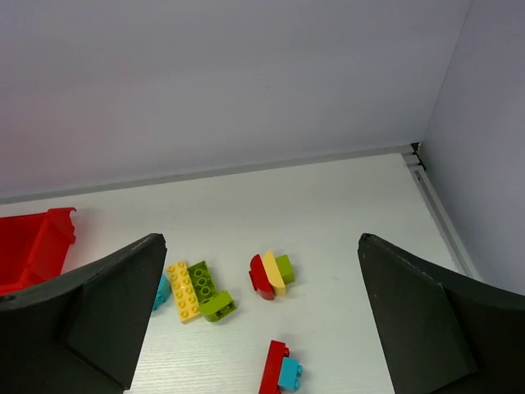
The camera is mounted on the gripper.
Query: Of the red curved lego at 263,287 and the yellow lego at 184,295, which would the gripper's fingertips have to travel a shorter distance to reach?
1: the red curved lego
2: the yellow lego
Result: 1
Query: If the yellow lego at 184,295 stays put, which way does the green lego at 285,267 go to reach it, right or left?
1: right
2: left
Result: 2
